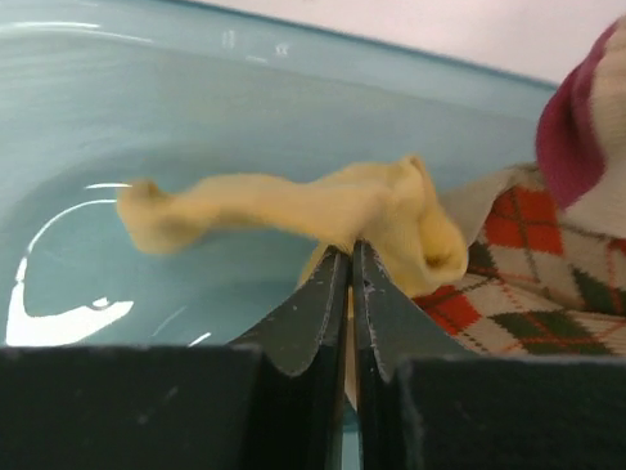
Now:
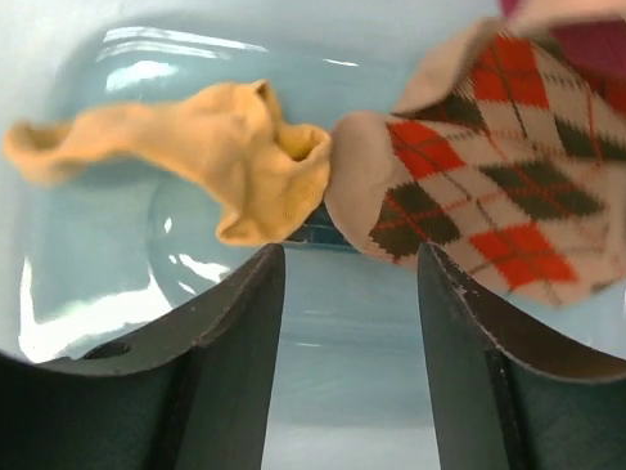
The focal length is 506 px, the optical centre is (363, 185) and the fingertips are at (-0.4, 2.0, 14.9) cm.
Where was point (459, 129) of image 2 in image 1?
[474, 279]
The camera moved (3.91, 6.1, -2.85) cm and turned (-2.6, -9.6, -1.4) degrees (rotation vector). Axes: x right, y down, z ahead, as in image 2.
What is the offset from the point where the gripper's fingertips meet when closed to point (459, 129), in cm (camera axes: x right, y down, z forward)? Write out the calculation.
Same point in image 1: (474, 279)
Lens distortion: small
Without the rotation = (474, 279) rotated by (2.6, 9.6, 1.4) degrees = (564, 264)
Shift in y = 264 - 129 = 135 px
Pixels from centre = 264 - 185 = 79 px
Depth = (focal length · move down - pixels from centre · move ahead) / shift = (506 · 6.1 - 79 · (-2.85)) / 135 = (3086.6 - (-225.15)) / 135 = 3311.75 / 135 = 24.5 cm
Right of the camera = (x - centre x) · depth / focal length = (459 - 363) · 24.5 / 506 = 4.6 cm
Down from the camera = (y - centre y) · depth / focal length = (129 - 185) · 24.5 / 506 = -2.7 cm
From the fingertips = (right, down, depth) - fingertips = (4.6, -2.7, 24.5) - (-0.4, 2.0, 14.9) = (5.0, -4.7, 9.6) cm
Between the fingers? no
